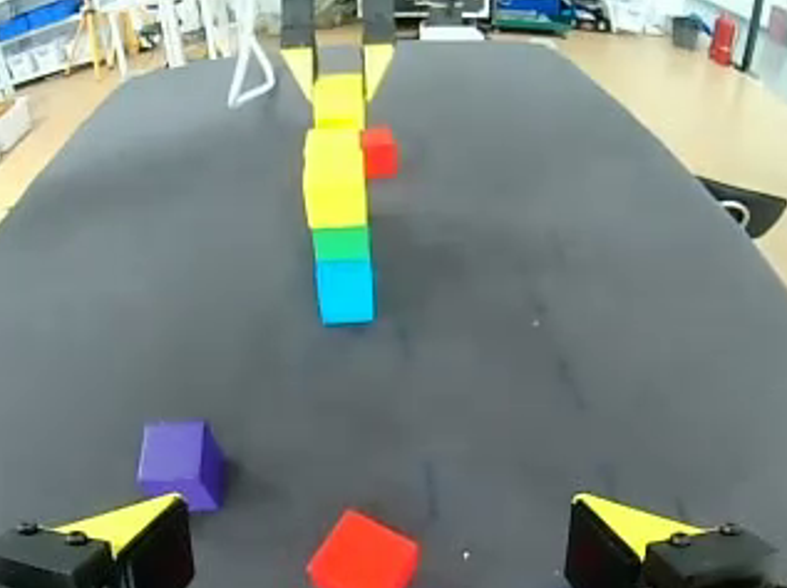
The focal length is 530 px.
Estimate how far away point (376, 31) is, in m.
0.298
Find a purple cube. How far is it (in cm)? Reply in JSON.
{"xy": [179, 460], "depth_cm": 20.2}
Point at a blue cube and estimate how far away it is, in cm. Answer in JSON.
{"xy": [346, 298], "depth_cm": 29.1}
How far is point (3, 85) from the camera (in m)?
3.440
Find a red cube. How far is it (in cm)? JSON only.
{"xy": [363, 566], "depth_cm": 17.2}
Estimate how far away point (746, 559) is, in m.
0.060
